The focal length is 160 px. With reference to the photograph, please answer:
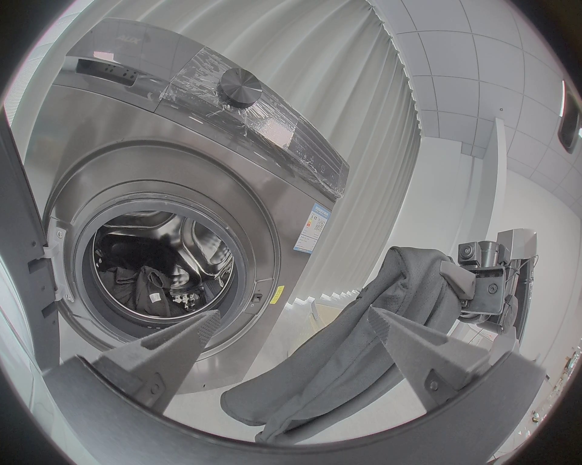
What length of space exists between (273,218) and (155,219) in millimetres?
376

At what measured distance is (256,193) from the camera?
240 millimetres

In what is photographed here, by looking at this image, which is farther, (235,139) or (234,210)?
(234,210)

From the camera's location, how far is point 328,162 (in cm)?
30.0

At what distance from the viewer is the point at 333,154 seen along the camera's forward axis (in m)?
0.308

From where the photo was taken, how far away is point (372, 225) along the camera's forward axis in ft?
5.128

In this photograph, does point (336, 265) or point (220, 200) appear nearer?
point (220, 200)

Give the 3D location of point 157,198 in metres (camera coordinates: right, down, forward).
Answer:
(-0.171, -0.043, 0.163)

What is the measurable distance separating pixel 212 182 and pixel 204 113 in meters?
0.093

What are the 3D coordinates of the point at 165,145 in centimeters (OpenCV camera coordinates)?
(-15.5, -10.7, 14.7)

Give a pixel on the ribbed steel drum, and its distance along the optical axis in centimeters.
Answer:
(182, 235), 44.2 centimeters

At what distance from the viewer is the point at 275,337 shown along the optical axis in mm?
791

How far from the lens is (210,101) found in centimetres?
14.6

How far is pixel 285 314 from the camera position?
1048mm

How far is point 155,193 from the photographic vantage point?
0.161 m

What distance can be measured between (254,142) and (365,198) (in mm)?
1293

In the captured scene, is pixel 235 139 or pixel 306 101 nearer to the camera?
pixel 235 139

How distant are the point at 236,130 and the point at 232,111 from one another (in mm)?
27
